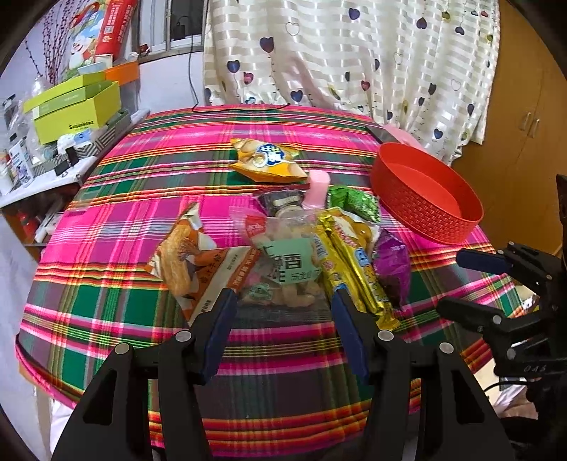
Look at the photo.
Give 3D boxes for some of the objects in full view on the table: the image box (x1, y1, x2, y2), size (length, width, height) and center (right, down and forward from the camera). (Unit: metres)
- purple snack bag: [372, 229, 411, 309]; [0.068, 0.030, 0.044]; [0.099, 0.040, 0.190] m

